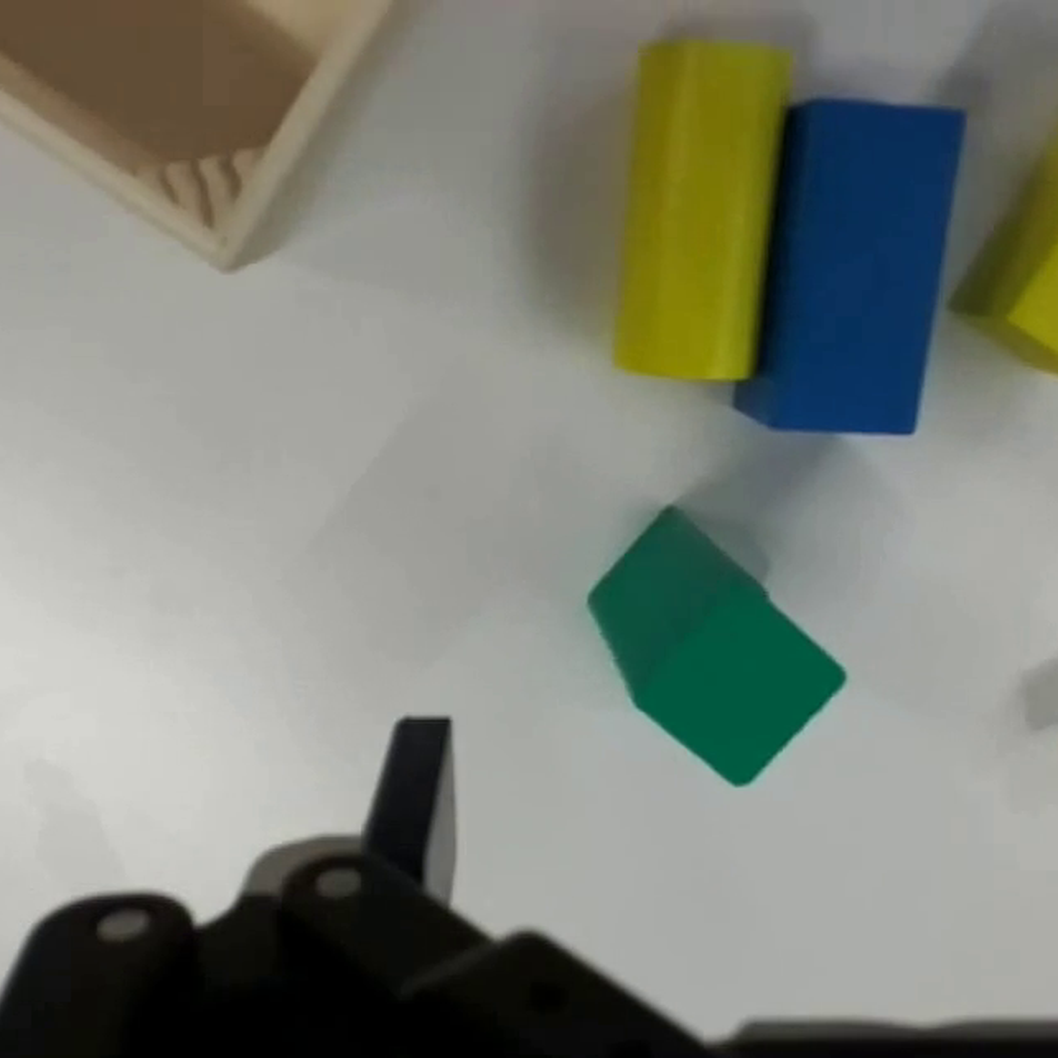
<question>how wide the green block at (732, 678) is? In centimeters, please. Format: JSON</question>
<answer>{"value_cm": 3.0}</answer>
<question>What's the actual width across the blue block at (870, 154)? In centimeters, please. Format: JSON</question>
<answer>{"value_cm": 3.2}</answer>
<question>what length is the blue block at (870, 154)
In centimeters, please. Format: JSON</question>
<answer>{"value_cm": 5.9}</answer>
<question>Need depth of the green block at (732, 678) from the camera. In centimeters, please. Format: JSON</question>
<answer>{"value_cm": 21.6}</answer>
